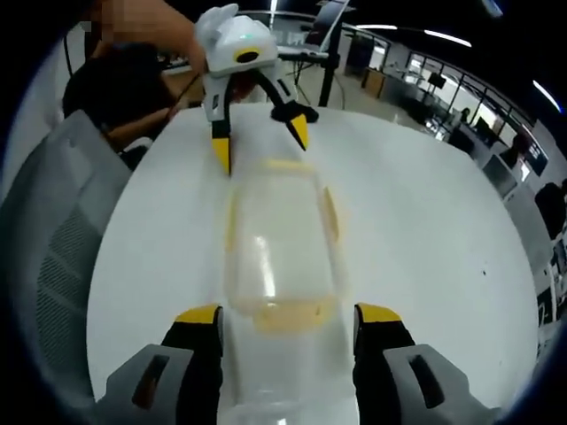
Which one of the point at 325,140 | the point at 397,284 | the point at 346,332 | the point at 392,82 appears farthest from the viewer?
the point at 392,82

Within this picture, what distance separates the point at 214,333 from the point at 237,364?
75 millimetres

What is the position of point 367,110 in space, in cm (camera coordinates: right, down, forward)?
(145.2, -194.4, 274.8)

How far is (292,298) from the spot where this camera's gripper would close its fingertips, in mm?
32

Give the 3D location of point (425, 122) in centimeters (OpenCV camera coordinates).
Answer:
(335.9, -230.8, 315.9)

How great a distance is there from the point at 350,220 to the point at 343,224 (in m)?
0.012

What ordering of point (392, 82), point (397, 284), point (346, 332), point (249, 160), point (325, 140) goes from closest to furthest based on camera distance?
point (346, 332) → point (397, 284) → point (249, 160) → point (325, 140) → point (392, 82)

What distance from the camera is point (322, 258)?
7.14 inches

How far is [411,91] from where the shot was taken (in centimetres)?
307.7

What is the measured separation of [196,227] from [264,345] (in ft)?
0.448

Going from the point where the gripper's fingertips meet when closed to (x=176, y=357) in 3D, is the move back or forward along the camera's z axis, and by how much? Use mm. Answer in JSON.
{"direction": "back", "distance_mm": 78}

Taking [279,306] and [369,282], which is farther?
[369,282]

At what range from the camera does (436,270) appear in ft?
0.599

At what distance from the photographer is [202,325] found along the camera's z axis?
0.256 ft

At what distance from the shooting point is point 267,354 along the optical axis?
0.123 metres

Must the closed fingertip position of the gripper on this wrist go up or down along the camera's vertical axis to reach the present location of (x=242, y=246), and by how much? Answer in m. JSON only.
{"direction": "up", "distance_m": 0.027}

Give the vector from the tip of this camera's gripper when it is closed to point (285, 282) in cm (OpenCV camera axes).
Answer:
(-1.2, 0.4, 3.6)

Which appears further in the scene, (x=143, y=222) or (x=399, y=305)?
(x=143, y=222)

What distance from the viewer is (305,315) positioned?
146 millimetres

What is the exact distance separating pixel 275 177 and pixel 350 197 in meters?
0.103

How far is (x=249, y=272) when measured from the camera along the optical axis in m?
0.166

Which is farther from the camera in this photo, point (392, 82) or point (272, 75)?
point (392, 82)

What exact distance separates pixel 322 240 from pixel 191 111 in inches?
17.42

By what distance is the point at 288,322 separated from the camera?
0.142 meters

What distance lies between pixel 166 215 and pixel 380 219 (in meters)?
0.267

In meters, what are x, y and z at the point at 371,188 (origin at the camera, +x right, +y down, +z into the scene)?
(0.126, -0.044, 0.256)

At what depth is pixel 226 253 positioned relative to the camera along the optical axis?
174 mm
